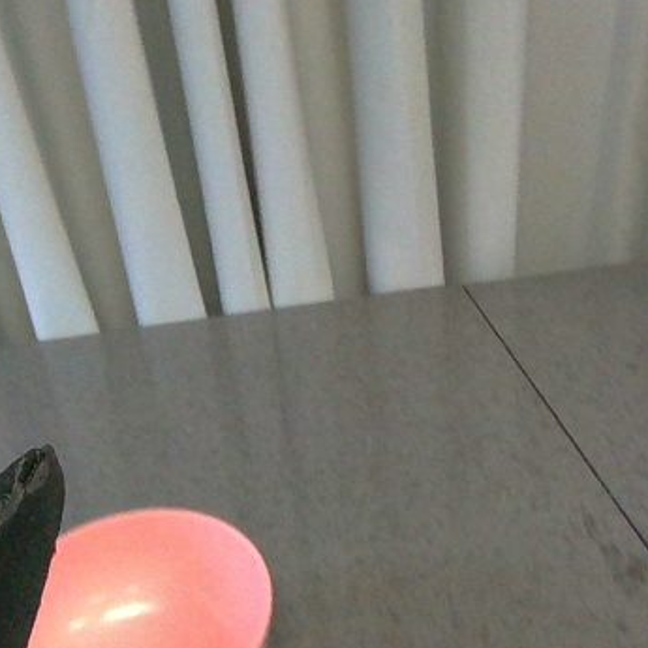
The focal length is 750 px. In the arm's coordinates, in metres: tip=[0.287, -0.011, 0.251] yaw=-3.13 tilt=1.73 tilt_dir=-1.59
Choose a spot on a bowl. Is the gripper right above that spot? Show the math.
Bowl: pixel (149, 624)
Spot straight below the gripper: below the image
Gap right in the image ≈ -0.109 m
Gap up in the image ≈ 0.212 m
Image right, in the arm's axes = (cos(yaw), sin(yaw)) = (cos(-3.13), sin(-3.13)) = (-1.000, -0.012)
Image up, in the arm's axes = (-sin(yaw), cos(yaw)) = (0.012, -1.000)
Move = gap right × image right + gap up × image up = -0.109 × (-1.000, -0.012) + 0.212 × (0.012, -1.000) = (0.112, -0.211) m
Target = tip + move = (0.287, -0.011) + (0.112, -0.211) = (0.399, -0.222) m
Length of the move = √(0.112² + (-0.211)²) = 0.239 m
Lined up (within 0.02 m)? 0.239 ≥ 0.02, so no
